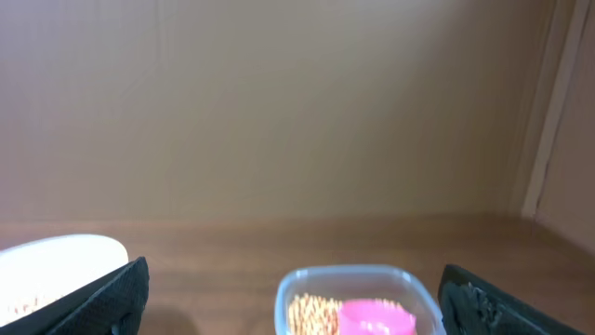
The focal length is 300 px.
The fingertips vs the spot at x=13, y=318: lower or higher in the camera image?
The fingertips are higher in the camera image.
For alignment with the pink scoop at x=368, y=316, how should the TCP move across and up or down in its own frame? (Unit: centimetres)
It's 7.8 centimetres to the right and 20.8 centimetres down.
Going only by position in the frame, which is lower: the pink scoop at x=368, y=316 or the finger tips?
In the frame, the pink scoop at x=368, y=316 appears lower than the finger tips.
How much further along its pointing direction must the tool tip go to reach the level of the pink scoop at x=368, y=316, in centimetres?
15.5 centimetres ahead.
